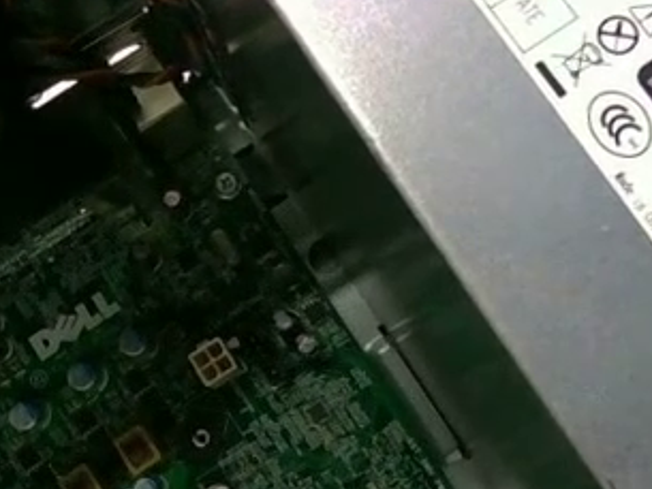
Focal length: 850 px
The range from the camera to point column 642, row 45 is 3.7 inches.
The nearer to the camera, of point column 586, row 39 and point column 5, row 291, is point column 586, row 39.
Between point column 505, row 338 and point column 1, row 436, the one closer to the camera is point column 505, row 338.
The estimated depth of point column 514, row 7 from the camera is 3.7 inches.
